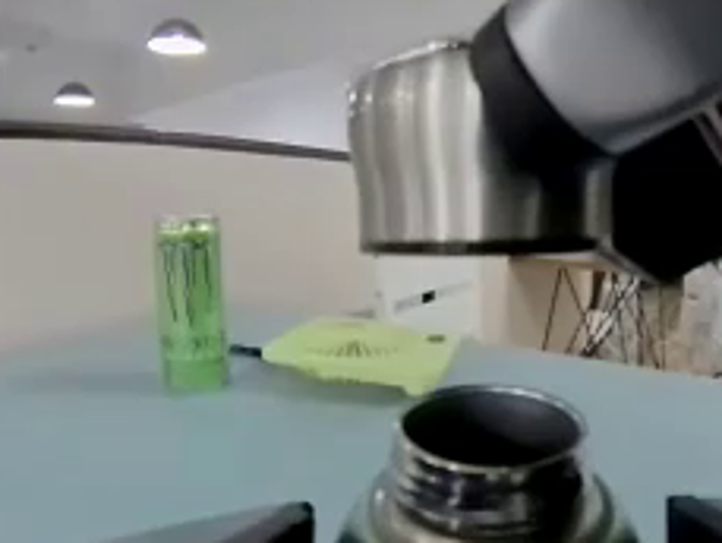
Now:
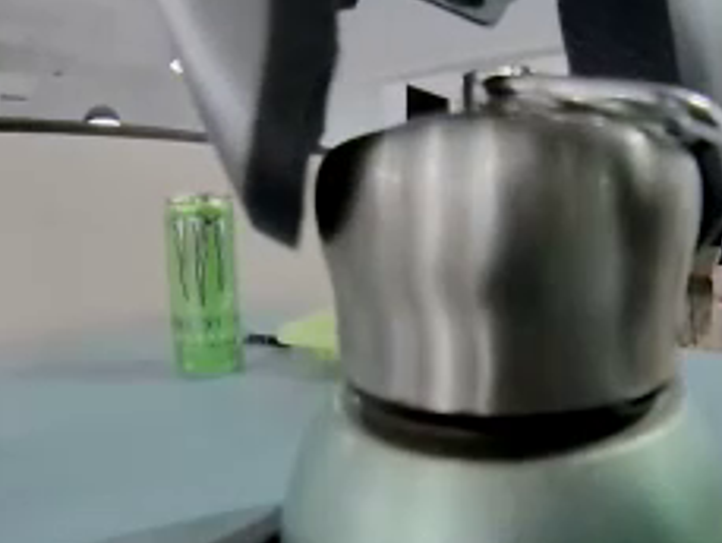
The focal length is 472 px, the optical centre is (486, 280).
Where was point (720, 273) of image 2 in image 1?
[690, 275]
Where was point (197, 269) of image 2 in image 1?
[185, 292]
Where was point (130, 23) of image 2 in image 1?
[107, 0]
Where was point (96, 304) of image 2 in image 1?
[79, 309]
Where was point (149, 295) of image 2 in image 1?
[136, 304]
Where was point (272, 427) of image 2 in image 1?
[264, 449]
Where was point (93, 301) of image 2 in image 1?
[76, 306]
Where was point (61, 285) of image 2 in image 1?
[45, 291]
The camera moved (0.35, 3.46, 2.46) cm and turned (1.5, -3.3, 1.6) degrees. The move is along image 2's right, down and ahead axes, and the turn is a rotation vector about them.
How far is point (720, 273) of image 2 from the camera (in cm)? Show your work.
In image 1: (690, 275)
Lens distortion: too large to triangulate
Depth by eye ~ 371.3 cm
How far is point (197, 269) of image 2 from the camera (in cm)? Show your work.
In image 1: (185, 292)
Lens distortion: too large to triangulate
Depth by eye ~ 34.3 cm
